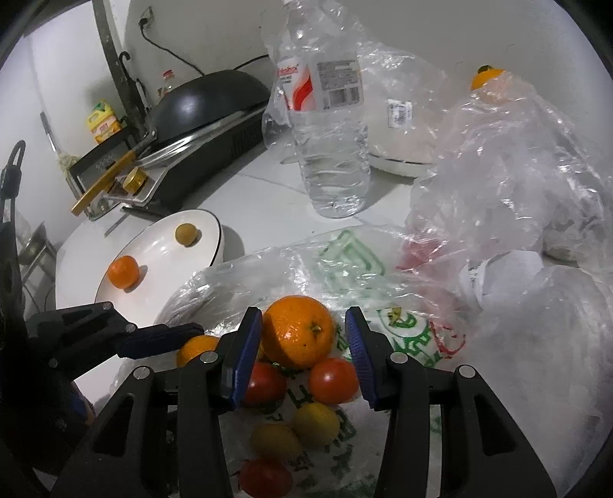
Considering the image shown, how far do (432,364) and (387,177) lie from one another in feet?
0.721

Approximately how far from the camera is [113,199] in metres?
0.348

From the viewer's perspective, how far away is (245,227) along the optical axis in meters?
0.258

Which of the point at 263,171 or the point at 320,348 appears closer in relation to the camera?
the point at 320,348

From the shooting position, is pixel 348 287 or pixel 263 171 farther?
pixel 263 171

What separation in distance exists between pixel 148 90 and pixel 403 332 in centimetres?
121.4

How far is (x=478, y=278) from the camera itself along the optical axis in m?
0.090

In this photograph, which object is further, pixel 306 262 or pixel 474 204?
pixel 306 262

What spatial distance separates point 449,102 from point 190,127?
0.404 metres

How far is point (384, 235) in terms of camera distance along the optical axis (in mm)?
145

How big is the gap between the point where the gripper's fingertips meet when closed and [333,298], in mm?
36

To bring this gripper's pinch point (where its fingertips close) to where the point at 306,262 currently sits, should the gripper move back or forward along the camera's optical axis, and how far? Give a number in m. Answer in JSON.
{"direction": "forward", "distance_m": 0.045}

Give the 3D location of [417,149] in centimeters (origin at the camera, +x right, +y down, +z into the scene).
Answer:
(12.1, -10.6, 21.3)

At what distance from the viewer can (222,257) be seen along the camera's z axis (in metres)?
0.194

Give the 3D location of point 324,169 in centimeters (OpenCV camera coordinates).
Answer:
(1.9, -7.1, 19.8)

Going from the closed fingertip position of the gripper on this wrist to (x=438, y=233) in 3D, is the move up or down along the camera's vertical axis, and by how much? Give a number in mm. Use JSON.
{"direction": "up", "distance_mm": 46}

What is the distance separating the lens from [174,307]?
136 millimetres

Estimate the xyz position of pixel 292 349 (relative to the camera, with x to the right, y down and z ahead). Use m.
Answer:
(-0.005, 0.051, 0.115)

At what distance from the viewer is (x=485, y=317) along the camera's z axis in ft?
0.287

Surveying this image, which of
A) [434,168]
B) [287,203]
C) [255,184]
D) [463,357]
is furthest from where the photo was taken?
[255,184]

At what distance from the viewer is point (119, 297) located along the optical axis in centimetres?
21.1

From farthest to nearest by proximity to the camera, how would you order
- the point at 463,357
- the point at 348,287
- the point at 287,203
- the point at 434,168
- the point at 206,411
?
the point at 287,203 → the point at 348,287 → the point at 434,168 → the point at 463,357 → the point at 206,411

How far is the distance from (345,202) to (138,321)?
236 mm

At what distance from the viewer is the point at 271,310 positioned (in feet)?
0.420

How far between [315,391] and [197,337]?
0.252 ft

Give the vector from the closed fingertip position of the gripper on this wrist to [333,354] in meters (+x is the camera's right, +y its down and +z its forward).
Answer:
(0.018, 0.029, 0.008)

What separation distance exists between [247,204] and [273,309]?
195 millimetres
